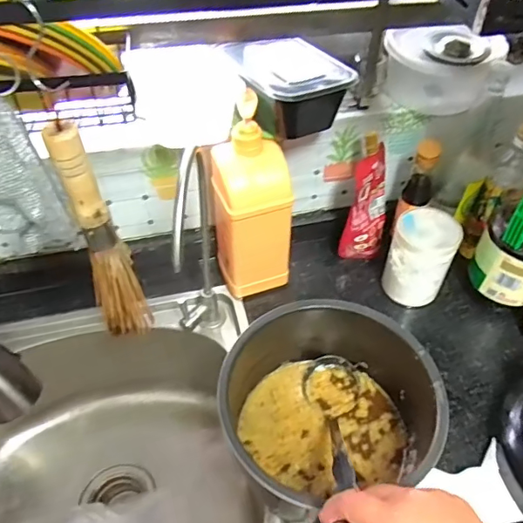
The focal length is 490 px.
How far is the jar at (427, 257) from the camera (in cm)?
68.5
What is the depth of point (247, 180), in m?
0.591
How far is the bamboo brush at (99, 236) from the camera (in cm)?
45.4
